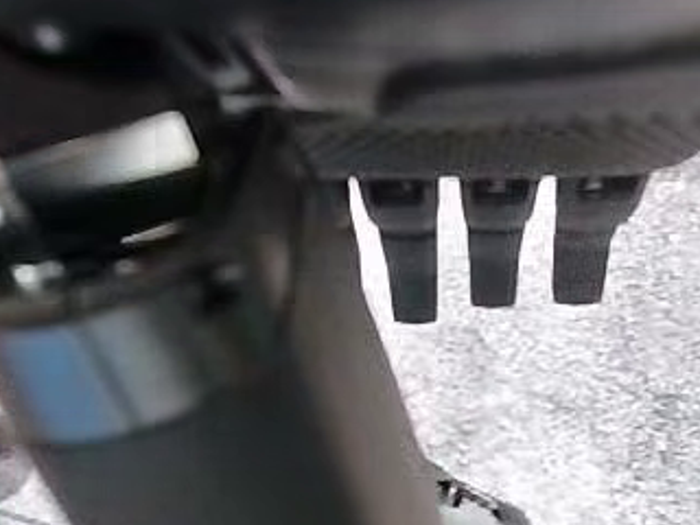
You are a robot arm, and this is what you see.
[request] The spot at <589, 248> is how far from the camera, in centimetres?
[reply] 11.9 cm
[request] Say whether the spot at <31, 324> sits closer to the lens than the spot at <499, 456> does. Write 1 for yes and 0 for no.
[reply] 1
[request] Can you tell how far the spot at <362, 154> is from the camera, in centimetres?
[reply] 7.6 cm
[request] How far from the camera would you say the spot at <438, 403> is, in centimetres?
[reply] 56.6 cm
[request] Distance of the spot at <626, 125> from the lens, in centimetres?
[reply] 6.6 cm
[request] Estimate the distance from the camera to the spot at <38, 467>. I need it in centimetres.
[reply] 6.8 cm
[request] Could you tell me how far apart the spot at <626, 125> and the spot at <38, 467> really are, in centimetres?
[reply] 6.8 cm
